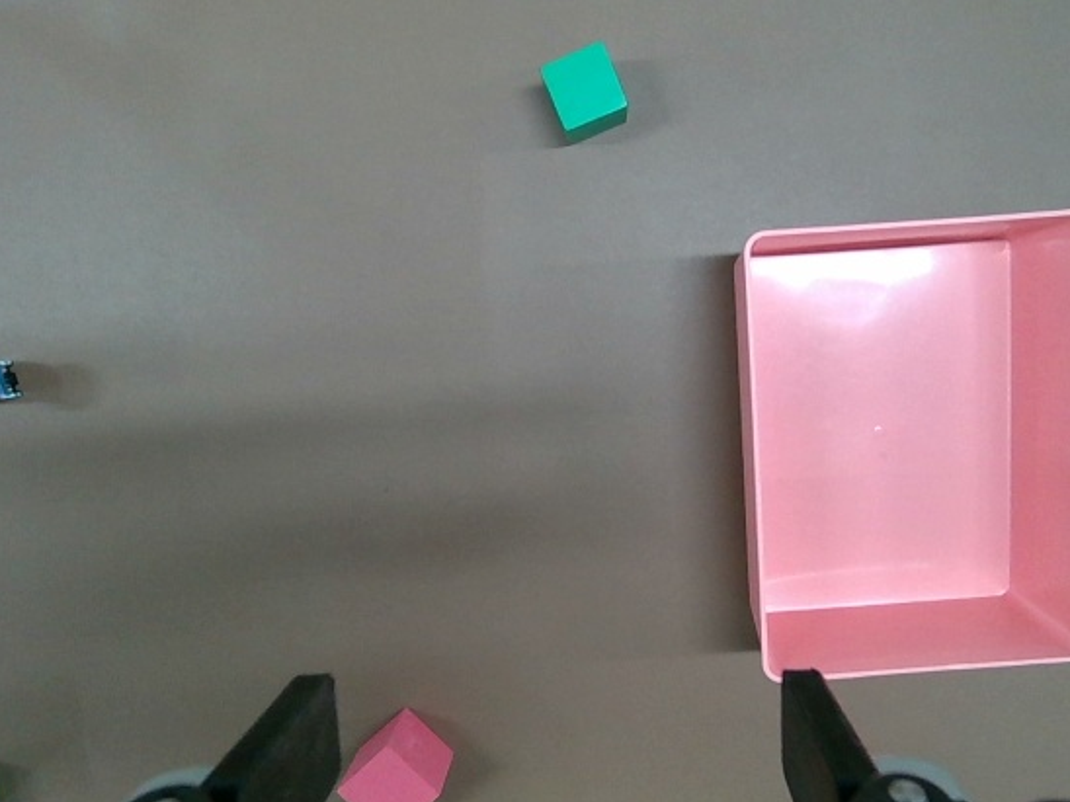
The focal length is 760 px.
Q: Not the length, the width: how wide is the green cube at <580, 80>?
[A] 9.7 centimetres [B] 5.0 centimetres [C] 36.7 centimetres [D] 18.8 centimetres
A: [B]
Q: distance from camera to the green cube at <580, 80>?
[A] 116.1 centimetres [B] 78.9 centimetres [C] 53.6 centimetres [D] 170.9 centimetres
A: [C]
